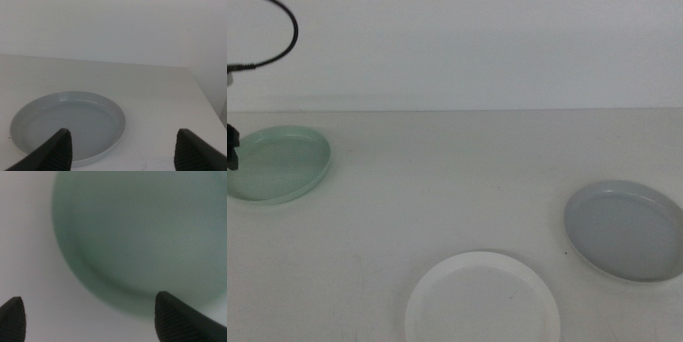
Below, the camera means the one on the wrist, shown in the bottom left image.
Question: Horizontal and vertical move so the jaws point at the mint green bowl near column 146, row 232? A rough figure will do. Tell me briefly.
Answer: 6 cm right and 2 cm up, then it's aligned.

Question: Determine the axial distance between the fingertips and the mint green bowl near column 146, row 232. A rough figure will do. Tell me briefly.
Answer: 11 cm from the fingertips.

